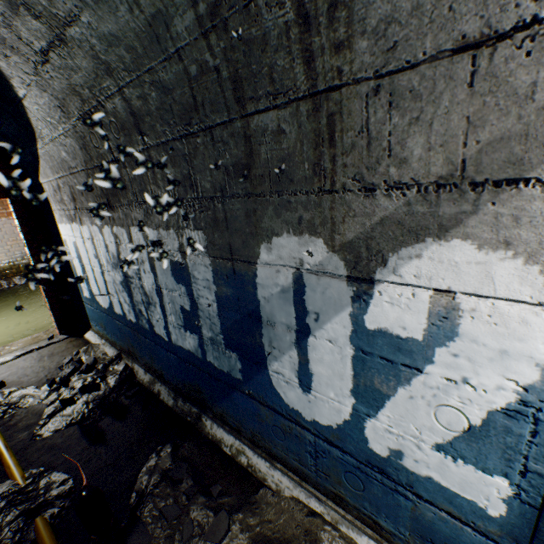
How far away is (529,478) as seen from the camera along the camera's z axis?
0.90 metres

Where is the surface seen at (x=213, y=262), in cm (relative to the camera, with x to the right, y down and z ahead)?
(-35, -6, 166)

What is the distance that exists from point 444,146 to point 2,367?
524 cm

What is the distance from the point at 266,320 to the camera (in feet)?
4.93

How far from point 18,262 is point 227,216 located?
29.4 feet

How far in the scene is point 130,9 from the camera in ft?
3.83

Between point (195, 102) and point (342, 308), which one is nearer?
point (342, 308)

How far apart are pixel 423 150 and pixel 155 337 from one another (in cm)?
260

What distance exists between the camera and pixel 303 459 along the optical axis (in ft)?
5.47

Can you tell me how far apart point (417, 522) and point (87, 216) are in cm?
347

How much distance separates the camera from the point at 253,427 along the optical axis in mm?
1935

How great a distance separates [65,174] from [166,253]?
122 inches

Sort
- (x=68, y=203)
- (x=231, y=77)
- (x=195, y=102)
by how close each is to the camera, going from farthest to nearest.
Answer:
(x=68, y=203), (x=195, y=102), (x=231, y=77)

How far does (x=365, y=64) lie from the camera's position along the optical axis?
825 mm

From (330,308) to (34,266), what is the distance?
1.00 m

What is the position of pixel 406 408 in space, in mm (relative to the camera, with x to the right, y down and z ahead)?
(549, 556, 1108)

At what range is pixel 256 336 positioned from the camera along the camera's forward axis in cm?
160

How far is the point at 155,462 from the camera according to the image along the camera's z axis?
2053 mm

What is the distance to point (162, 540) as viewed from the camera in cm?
158

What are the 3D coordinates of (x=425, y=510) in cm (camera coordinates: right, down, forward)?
(68, 105, 120)

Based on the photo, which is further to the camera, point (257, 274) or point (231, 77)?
point (257, 274)

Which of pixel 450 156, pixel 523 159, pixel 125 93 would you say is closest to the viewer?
pixel 523 159

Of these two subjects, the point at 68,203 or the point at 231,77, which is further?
the point at 68,203
